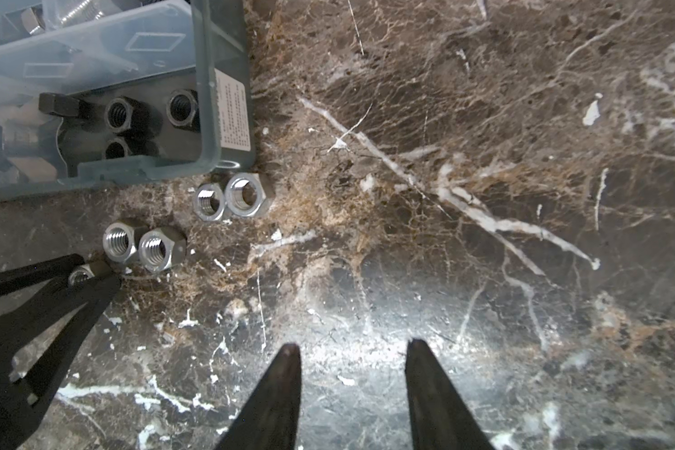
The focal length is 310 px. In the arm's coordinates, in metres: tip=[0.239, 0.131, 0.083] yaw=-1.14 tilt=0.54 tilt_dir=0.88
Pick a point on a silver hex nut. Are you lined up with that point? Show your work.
Silver hex nut: at (124, 234)
Where the gripper would land: (385, 284)
Gap right in the image ≈ -0.171 m
Gap up in the image ≈ 0.021 m
Image right, in the arm's axes = (cos(yaw), sin(yaw)) = (cos(-1.14), sin(-1.14)) = (0.418, -0.909)
Image up, in the arm's axes = (-sin(yaw), cos(yaw)) = (0.909, 0.418)
Move = gap right × image right + gap up × image up = -0.171 × (0.418, -0.909) + 0.021 × (0.909, 0.418) = (-0.052, 0.164) m
Target = tip + move = (0.239, 0.131) + (-0.052, 0.164) = (0.187, 0.295) m
Length of the move = √((-0.052)² + 0.164²) = 0.172 m
Lined up (within 0.02 m)? 0.172 ≥ 0.02, so no
